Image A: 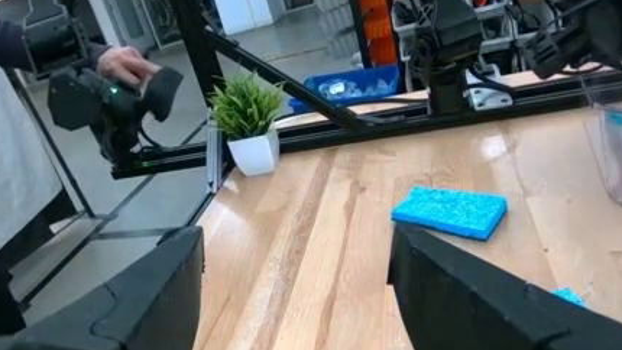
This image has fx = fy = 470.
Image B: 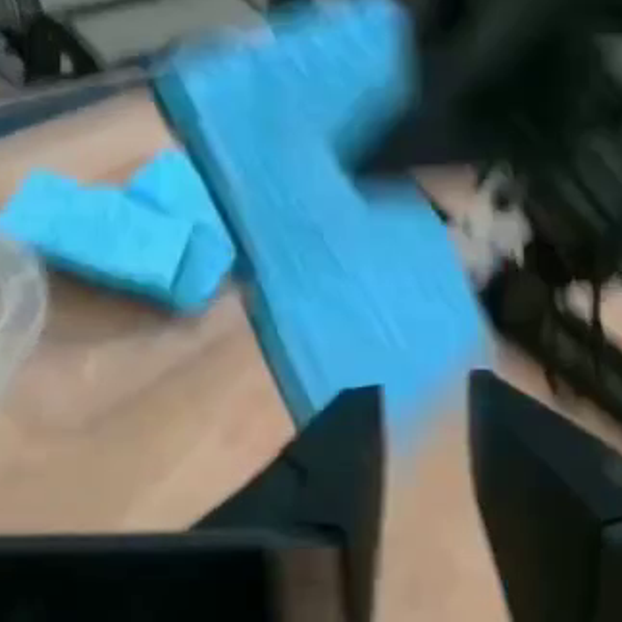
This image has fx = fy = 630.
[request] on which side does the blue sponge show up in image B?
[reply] left
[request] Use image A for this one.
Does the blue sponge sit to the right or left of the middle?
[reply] right
